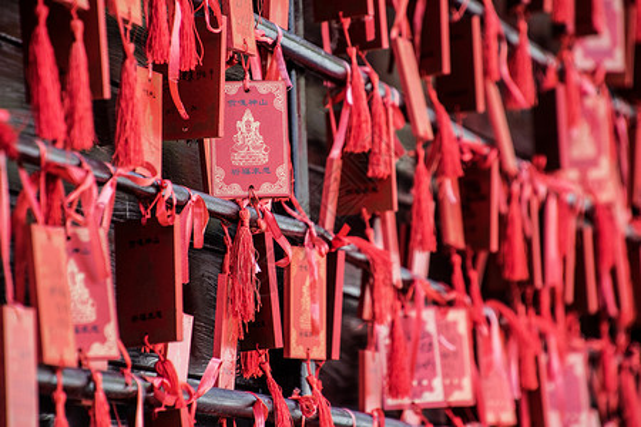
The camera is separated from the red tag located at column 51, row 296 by 1.25m.
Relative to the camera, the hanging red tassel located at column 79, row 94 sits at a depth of 1.30m.
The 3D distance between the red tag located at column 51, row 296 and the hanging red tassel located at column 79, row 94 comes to 0.18m.
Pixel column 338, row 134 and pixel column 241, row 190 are 0.21m apart.
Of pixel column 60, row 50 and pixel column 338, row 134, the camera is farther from pixel column 338, row 134.
